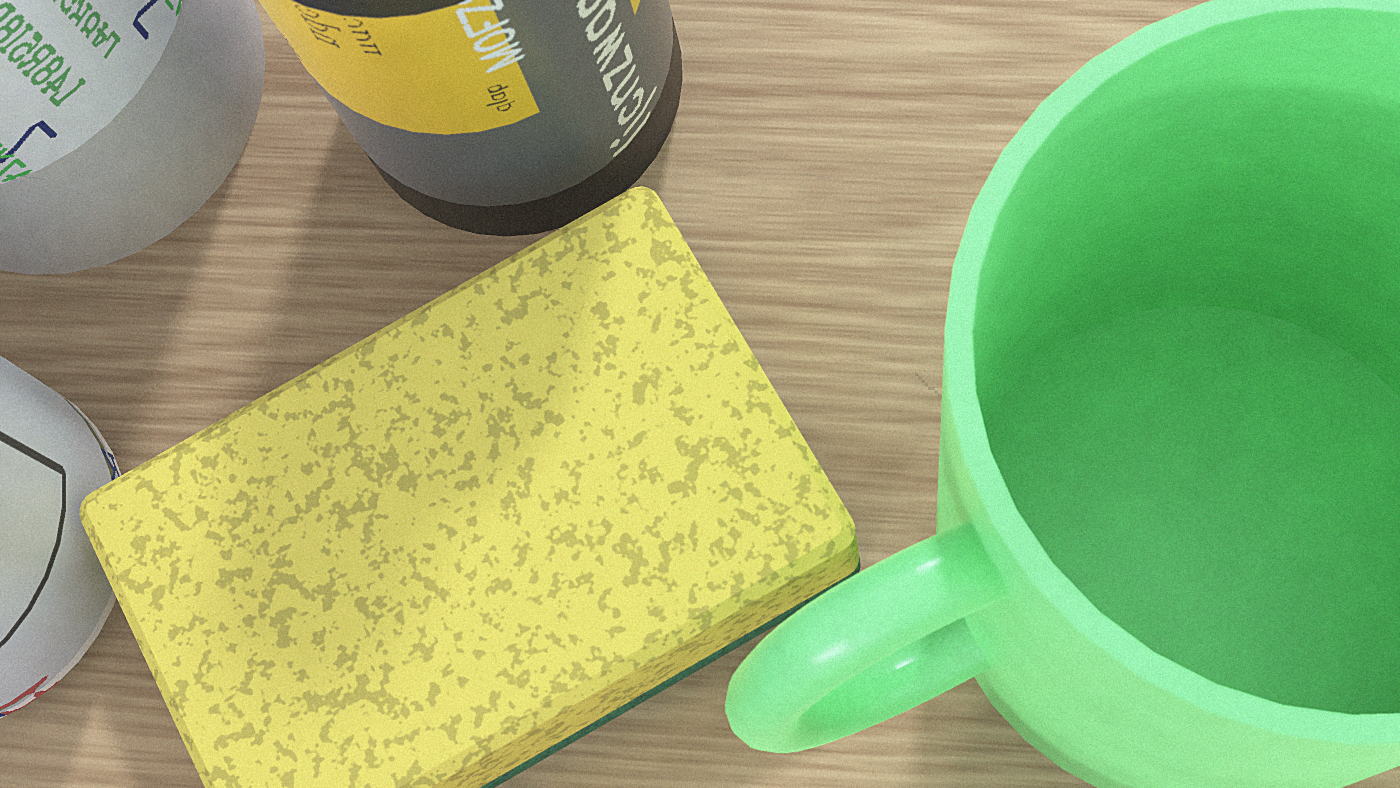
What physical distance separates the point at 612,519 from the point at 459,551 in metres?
0.024

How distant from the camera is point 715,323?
304 millimetres

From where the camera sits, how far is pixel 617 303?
30.7cm

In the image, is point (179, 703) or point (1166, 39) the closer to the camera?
point (1166, 39)

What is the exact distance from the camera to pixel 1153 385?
0.322 m

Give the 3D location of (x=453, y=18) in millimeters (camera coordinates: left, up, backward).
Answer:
(34, 51, -267)

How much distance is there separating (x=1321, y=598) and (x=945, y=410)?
111 mm

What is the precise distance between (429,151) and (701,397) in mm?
59

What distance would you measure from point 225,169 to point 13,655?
0.318 feet

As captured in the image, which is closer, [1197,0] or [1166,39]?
[1166,39]

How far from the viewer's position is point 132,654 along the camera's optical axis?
33.2 cm

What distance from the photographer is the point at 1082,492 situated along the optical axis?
31.8 centimetres

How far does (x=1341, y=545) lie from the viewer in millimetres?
311

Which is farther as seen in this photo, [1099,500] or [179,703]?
[1099,500]

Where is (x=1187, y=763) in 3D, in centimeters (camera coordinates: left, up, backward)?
(-6.1, -4.7, -24.5)

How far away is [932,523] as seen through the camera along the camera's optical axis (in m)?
0.323

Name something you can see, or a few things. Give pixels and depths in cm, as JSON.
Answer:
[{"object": "mug", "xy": [1158, 429], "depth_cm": 32.0}]

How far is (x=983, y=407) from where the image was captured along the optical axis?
307mm
